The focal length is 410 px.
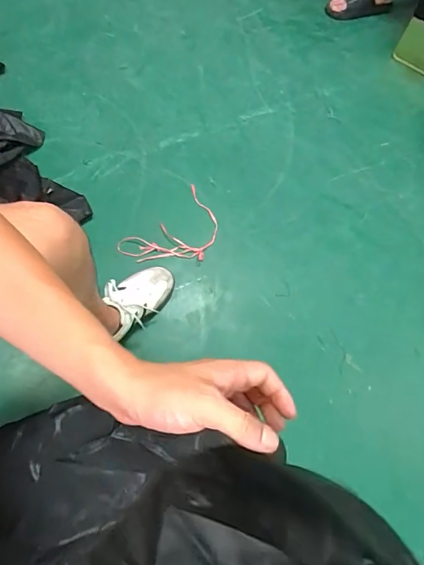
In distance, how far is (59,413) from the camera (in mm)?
603

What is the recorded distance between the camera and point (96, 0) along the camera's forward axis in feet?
4.435

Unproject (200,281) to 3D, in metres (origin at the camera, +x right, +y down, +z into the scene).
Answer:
(-0.034, -0.011, 0.986)

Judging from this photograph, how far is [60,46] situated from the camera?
47.61 inches

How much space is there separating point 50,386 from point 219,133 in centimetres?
81.7

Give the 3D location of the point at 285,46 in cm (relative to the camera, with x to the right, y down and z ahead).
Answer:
(25.1, -83.0, 137.0)

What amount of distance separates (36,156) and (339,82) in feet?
3.227

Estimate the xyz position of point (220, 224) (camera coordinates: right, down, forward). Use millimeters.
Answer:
(17, -160, 1061)

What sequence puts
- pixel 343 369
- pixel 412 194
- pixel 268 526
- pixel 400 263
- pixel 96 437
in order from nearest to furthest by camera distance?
pixel 268 526 < pixel 96 437 < pixel 343 369 < pixel 400 263 < pixel 412 194

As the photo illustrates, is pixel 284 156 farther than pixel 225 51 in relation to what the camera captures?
No

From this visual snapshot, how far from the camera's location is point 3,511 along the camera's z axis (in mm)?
534

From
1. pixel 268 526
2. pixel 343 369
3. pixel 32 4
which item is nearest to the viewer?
pixel 268 526

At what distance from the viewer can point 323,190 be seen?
3.785 feet

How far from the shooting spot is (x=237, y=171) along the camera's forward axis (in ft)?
3.727

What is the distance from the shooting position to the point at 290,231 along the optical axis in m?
1.074

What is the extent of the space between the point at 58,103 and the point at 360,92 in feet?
3.168

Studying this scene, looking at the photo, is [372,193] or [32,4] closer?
[372,193]

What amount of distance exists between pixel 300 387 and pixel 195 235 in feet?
1.382

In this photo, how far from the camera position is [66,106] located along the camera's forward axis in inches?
44.52

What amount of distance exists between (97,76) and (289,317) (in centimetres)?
92.3

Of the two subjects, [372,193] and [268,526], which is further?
[372,193]

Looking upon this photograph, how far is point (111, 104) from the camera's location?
1154 mm

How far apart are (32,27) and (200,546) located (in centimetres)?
152.3
